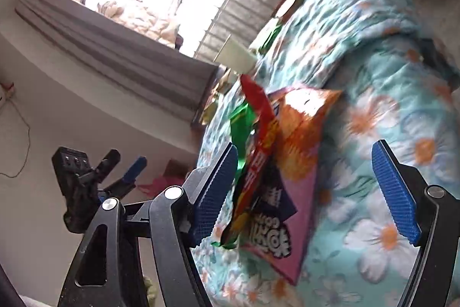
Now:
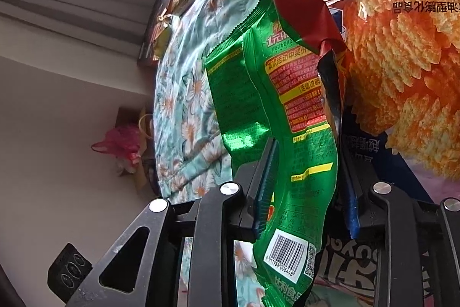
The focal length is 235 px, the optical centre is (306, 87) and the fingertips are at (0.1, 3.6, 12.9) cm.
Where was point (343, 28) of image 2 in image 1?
[279, 112]
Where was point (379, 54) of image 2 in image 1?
[283, 124]
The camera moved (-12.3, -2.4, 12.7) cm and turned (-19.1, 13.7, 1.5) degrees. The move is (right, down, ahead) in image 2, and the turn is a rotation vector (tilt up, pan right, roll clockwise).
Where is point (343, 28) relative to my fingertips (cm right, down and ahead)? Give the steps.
Same point in image 1: (279, 112)
Lens distortion: small
Corrected for the turn = (279, 112) rotated by (19.1, -13.7, -1.5) degrees = (217, 33)
Parallax in x = 217 - 343 = -126 px
Pixels from centre = 217 - 306 = -89 px
Depth = (focal length × move right - pixels from centre × move ahead) / parallax = (235 × (-12.3) - (-89) × 12.7) / (-126) = (-2890.5 - (-1130.3)) / (-126) = -1760.2 / (-126) = 14.0 cm
Right of the camera = (x - centre x) × depth / focal length = (343 - 306) × 14.0 / 235 = 2.2 cm
Down from the camera = (y - centre y) × depth / focal length = (28 - 87) × 14.0 / 235 = -3.5 cm
Offset = (right, down, depth) - fingertips = (2.2, -3.5, 14.0) - (0.1, 3.6, 12.9) = (2.1, -7.1, 1.1) cm
Is that point where the fingertips would close? no
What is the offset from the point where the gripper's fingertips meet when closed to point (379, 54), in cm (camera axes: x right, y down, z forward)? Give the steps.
Same point in image 1: (283, 124)
Lens distortion: small
Corrected for the turn = (283, 124) rotated by (19.1, -13.7, -1.5) degrees = (223, 46)
Parallax in x = 223 - 379 = -156 px
Pixels from centre = 223 - 306 = -83 px
Depth = (focal length × move right - pixels from centre × move ahead) / parallax = (235 × (-12.3) - (-83) × 12.7) / (-156) = (-2890.5 - (-1054.1)) / (-156) = -1836.4 / (-156) = 11.8 cm
Right of the camera = (x - centre x) × depth / focal length = (379 - 306) × 11.8 / 235 = 3.7 cm
Down from the camera = (y - centre y) × depth / focal length = (54 - 87) × 11.8 / 235 = -1.7 cm
Offset = (right, down, depth) - fingertips = (3.7, -1.7, 11.8) - (0.1, 3.6, 12.9) = (3.6, -5.3, -1.1) cm
Is that point where the fingertips would close? no
